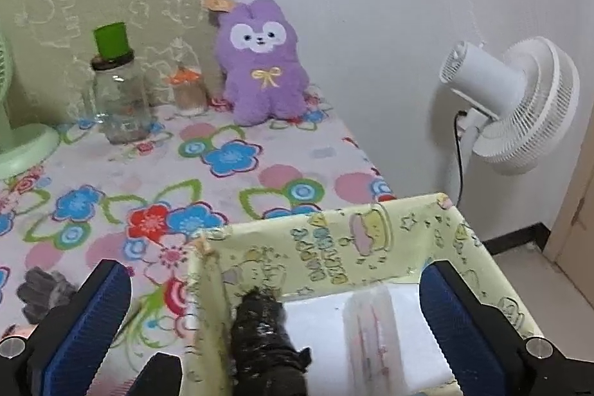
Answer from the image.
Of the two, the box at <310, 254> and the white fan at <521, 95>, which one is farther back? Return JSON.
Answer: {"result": "white fan"}
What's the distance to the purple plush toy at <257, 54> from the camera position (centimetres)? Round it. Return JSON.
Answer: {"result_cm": 61}
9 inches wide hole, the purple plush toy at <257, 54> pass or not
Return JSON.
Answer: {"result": true}
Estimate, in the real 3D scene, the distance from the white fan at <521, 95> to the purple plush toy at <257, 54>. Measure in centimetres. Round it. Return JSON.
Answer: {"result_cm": 49}
